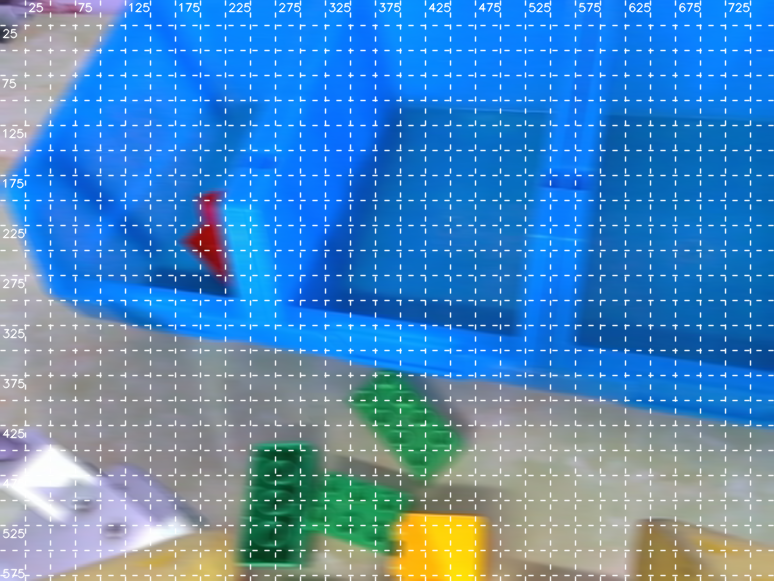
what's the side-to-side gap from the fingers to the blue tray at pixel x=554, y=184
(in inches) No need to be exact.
Right 2 in.
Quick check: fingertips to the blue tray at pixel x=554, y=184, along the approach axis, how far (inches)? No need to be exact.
7 in.
